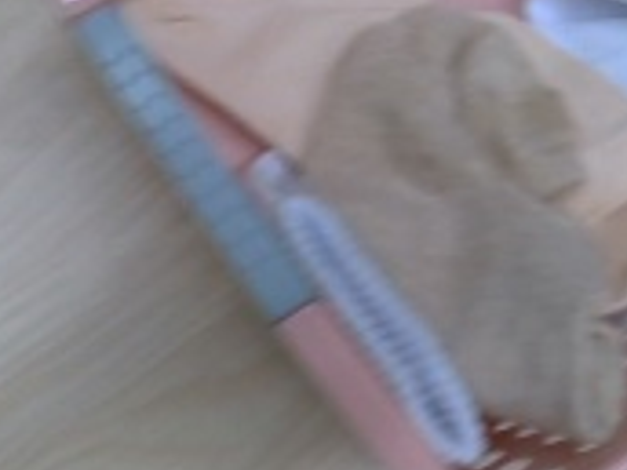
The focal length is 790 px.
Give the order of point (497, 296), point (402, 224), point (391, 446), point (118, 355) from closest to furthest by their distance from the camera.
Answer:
point (391, 446) → point (497, 296) → point (402, 224) → point (118, 355)

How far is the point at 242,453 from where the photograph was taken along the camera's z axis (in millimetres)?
237

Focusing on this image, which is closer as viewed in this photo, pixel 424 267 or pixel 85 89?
pixel 424 267

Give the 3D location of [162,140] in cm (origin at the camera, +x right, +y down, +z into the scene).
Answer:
(-3.3, -2.0, 16.8)

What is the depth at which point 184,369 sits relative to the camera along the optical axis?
0.240m

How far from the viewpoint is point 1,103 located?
249 millimetres

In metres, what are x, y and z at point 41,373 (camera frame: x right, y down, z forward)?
(-0.084, 0.043, 0.234)

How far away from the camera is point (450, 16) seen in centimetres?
25.1

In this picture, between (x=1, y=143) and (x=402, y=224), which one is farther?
(x=1, y=143)

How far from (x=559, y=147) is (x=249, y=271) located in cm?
11.7

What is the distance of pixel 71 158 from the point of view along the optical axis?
0.816 feet

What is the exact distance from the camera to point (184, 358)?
241mm

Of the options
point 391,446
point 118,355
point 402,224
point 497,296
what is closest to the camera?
point 391,446

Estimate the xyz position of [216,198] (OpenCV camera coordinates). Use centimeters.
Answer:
(-2.1, -0.8, 16.7)

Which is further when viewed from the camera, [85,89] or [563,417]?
[85,89]

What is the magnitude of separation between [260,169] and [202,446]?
0.086 meters

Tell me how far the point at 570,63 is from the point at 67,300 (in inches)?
6.64

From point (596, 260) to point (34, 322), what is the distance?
15.9 centimetres

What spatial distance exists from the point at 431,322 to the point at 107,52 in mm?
98

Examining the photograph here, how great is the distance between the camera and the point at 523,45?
0.255 m

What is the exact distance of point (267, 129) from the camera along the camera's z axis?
0.246 m

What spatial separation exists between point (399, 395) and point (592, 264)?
0.053 m

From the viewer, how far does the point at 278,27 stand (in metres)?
0.257
